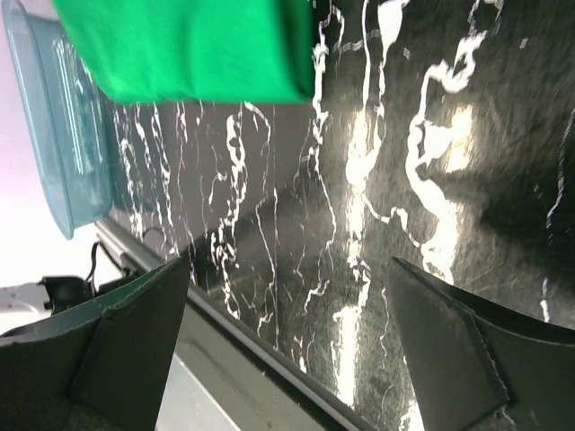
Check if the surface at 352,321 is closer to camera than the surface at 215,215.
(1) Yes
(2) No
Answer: 1
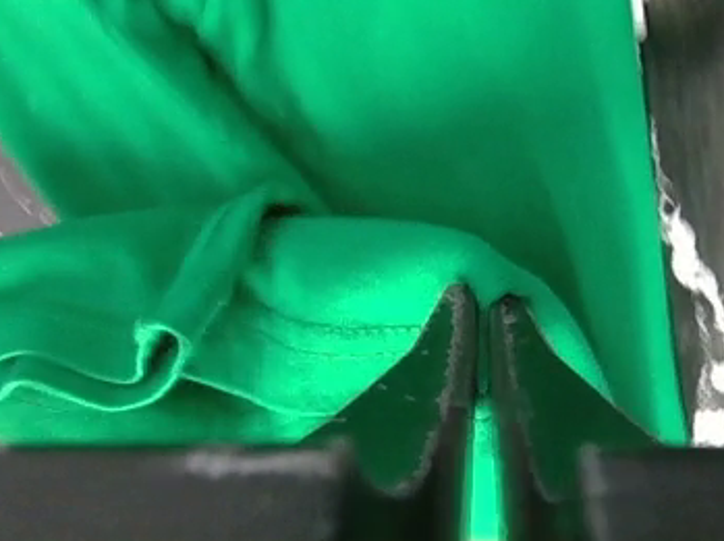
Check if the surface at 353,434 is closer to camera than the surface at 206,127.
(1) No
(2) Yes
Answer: 2
